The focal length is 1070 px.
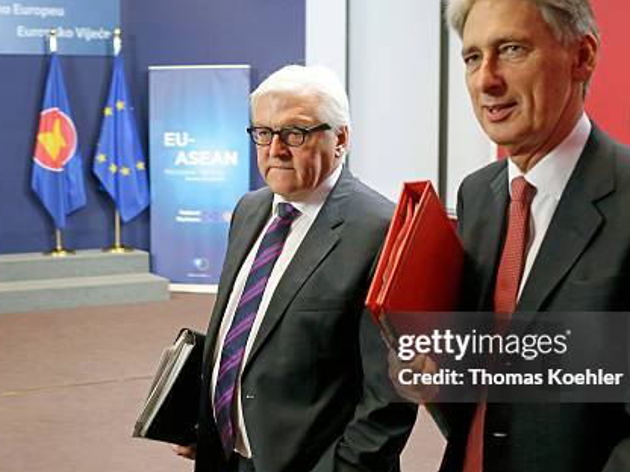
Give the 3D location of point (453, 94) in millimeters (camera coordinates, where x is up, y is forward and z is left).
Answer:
(1217, 9225, -1191)

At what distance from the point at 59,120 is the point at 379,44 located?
3.07m

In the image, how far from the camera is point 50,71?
916 cm

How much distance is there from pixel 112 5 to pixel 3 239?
230 centimetres

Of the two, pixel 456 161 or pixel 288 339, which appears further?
pixel 456 161

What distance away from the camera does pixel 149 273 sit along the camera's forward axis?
30.6ft

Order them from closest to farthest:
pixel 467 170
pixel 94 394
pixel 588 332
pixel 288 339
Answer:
pixel 588 332 → pixel 288 339 → pixel 94 394 → pixel 467 170

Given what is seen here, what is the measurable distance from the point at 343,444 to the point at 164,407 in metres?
0.42

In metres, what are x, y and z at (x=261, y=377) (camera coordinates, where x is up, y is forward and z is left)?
(-0.28, 2.14, 0.11)

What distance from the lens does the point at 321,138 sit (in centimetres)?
222

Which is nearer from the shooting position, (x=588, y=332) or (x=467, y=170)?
(x=588, y=332)

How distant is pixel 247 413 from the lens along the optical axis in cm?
215

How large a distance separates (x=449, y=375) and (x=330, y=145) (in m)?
0.98

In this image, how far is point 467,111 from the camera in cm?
898

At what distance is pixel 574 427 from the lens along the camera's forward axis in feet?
4.25

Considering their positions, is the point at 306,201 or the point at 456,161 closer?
the point at 306,201

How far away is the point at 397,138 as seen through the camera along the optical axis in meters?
9.98

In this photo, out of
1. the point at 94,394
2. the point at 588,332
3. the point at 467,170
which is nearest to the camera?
the point at 588,332

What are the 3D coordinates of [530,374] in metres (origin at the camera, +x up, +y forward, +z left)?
(-0.17, 1.32, -0.27)

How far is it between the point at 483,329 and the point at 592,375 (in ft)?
0.47

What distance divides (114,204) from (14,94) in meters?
1.31

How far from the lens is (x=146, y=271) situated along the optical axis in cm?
927

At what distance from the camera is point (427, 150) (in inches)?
377
